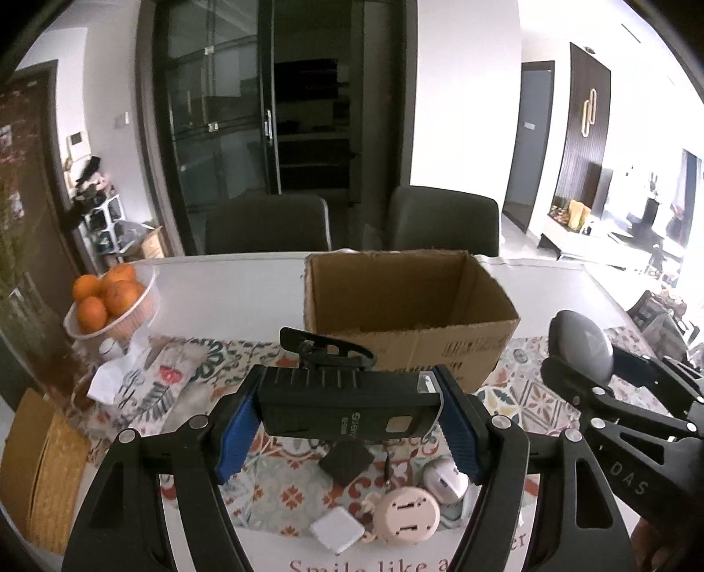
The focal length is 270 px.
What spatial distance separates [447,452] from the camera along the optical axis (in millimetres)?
287

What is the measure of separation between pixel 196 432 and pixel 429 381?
3.38 inches

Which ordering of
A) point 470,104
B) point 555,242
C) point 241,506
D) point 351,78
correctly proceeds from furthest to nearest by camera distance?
point 555,242, point 351,78, point 470,104, point 241,506

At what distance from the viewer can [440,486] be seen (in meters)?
0.231

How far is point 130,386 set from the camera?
266 mm

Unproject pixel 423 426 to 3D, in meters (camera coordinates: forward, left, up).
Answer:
(0.097, -0.030, -0.051)

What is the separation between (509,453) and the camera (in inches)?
2.20

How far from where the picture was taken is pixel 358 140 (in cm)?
138.0

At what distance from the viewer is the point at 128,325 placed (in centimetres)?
38.4

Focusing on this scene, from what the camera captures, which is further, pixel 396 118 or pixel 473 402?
pixel 396 118

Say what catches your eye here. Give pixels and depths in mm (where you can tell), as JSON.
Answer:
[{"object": "black adapter", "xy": [346, 460], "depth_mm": 261}, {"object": "grey case", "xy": [581, 348]}, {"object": "open cardboard box", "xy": [409, 317], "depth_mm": 422}, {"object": "pink round socket", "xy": [407, 515], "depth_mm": 203}, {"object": "white cube charger", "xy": [337, 530], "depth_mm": 196}, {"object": "long black bike light", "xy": [348, 409], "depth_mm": 91}]

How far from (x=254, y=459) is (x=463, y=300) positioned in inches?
14.60

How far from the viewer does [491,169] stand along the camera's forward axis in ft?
4.095

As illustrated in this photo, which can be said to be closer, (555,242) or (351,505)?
(351,505)

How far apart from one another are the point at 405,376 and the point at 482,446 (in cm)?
4.5

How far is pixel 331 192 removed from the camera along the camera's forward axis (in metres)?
3.018

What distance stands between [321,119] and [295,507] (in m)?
2.906

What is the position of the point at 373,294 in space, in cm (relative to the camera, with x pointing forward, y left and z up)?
(38.5, -3.5, 0.7)
